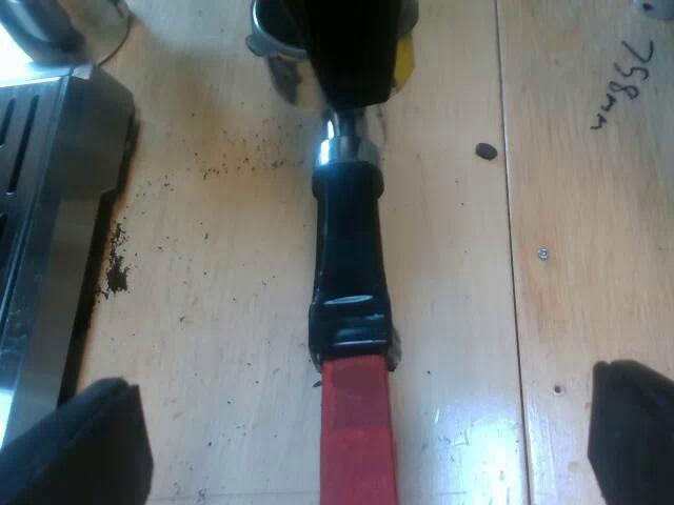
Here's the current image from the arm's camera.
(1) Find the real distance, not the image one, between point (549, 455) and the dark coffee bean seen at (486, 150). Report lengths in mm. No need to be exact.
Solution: 171
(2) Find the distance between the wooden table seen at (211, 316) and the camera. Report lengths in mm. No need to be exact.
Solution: 362
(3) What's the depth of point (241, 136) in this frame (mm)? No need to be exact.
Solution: 411
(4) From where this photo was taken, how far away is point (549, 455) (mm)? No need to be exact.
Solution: 298
